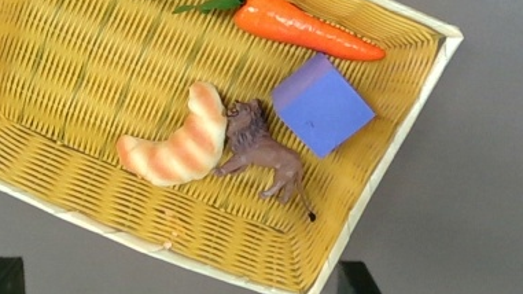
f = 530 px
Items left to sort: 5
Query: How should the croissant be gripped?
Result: Grip it gently across its middle so it isn't squashed.
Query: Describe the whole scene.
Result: A yellow woven basket with a pale rim sits on a plain grey surface. Inside it are a carrot, a croissant, a brown lion figure and a blue-purple block. Dark gripper tips show at the bottom edge of the view.
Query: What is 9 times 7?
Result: 63
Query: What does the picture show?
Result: A woven basket holding a toy lion, a croissant, a carrot and a blue block.
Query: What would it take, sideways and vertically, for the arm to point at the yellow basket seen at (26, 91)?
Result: Left 17.8 cm / up 0.6 cm.
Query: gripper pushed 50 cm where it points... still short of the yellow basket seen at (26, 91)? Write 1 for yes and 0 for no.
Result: 0
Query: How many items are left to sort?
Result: 5 items
